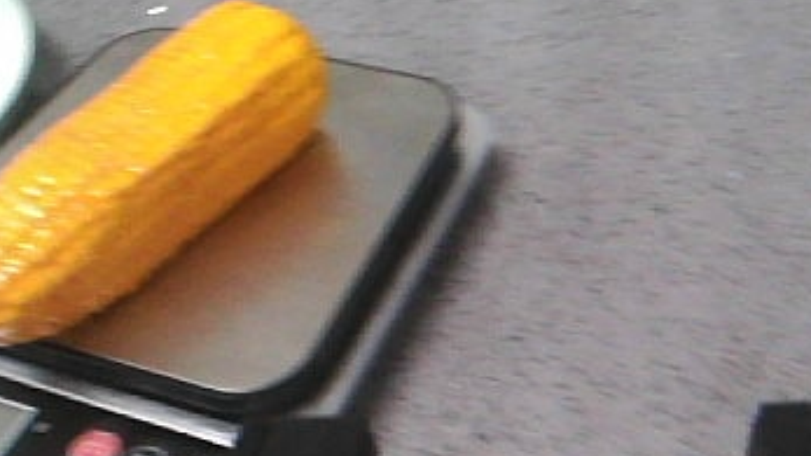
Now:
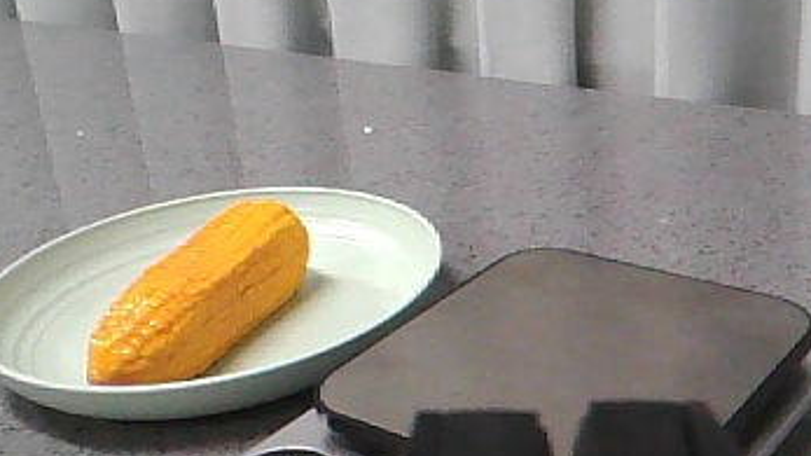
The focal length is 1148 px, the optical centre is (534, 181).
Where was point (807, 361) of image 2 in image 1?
[458, 148]
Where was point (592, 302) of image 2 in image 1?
hidden
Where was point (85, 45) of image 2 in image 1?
out of view
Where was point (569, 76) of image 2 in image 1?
out of view
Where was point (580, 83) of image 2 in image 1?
out of view
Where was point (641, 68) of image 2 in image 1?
out of view
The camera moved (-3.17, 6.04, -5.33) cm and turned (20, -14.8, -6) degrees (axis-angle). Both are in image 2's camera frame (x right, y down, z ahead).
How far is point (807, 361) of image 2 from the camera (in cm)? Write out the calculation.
Same point in image 1: (458, 148)
Lens distortion: small
Corrected for the turn = (458, 148) rotated by (-20, 14.8, 6) degrees = (746, 574)
Parallax in y = 574 - 361 = 213 px
Pixels from centre = 574 - 181 = 393 px
Depth = (focal length * move down - pixels from centre * move ahead) / parallax = (1148 * 6.04 - 393 * (-5.33)) / 213 = (6933.92 - (-2094.69)) / 213 = 9028.61 / 213 = 42.4 cm
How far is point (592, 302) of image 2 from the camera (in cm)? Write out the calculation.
Same point in image 1: hidden, so can't triangulate
Depth ≈ 44.2 cm
